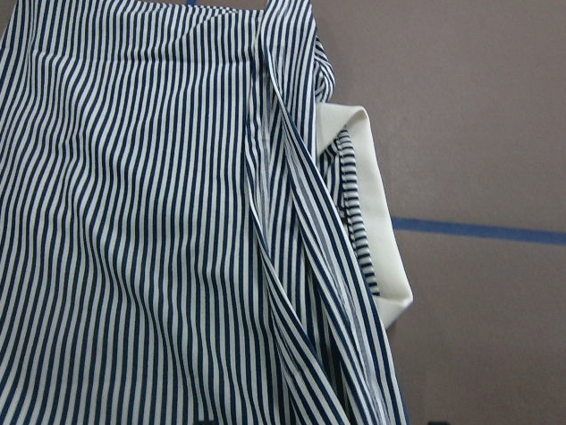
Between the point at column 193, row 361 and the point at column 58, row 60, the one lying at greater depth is the point at column 58, row 60.
